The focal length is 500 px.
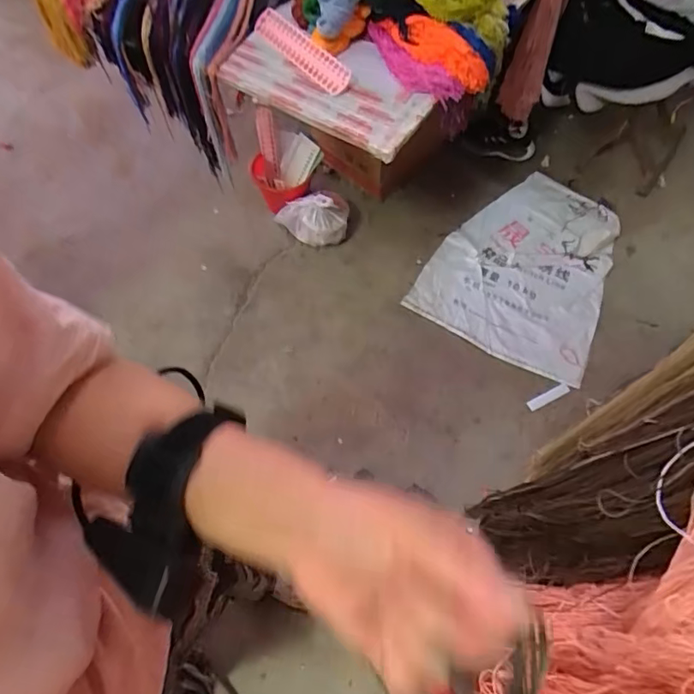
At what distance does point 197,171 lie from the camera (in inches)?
66.21

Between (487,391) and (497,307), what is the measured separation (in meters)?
0.27

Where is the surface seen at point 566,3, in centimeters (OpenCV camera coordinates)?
(53.0, -82.8, 119.9)

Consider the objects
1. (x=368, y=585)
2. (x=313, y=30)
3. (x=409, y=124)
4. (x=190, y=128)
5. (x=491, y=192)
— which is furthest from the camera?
(x=491, y=192)

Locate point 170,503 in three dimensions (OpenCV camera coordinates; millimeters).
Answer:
(-95, 84, 267)

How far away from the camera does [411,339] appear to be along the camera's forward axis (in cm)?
141.7

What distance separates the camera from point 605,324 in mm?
1367

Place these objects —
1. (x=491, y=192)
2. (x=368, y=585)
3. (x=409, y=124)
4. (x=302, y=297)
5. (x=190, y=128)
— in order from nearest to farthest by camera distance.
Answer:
(x=368, y=585) < (x=409, y=124) < (x=190, y=128) < (x=302, y=297) < (x=491, y=192)

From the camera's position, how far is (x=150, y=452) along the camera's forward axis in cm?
26.7

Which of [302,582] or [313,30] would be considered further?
[313,30]

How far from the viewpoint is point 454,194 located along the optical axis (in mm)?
1655

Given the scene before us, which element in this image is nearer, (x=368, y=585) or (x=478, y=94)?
(x=368, y=585)

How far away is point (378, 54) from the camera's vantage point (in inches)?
42.38

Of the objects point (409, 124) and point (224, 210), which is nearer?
point (409, 124)

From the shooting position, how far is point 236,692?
102.3 centimetres

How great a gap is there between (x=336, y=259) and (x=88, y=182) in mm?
1013

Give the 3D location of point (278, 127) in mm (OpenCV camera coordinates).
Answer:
(-218, -695, 1570)

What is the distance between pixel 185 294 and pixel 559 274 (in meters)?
1.13

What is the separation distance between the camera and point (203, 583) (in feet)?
1.48

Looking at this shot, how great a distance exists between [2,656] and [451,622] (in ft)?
0.63

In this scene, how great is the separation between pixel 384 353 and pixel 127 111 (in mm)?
1264

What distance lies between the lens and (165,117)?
124.1cm

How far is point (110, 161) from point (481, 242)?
1372mm
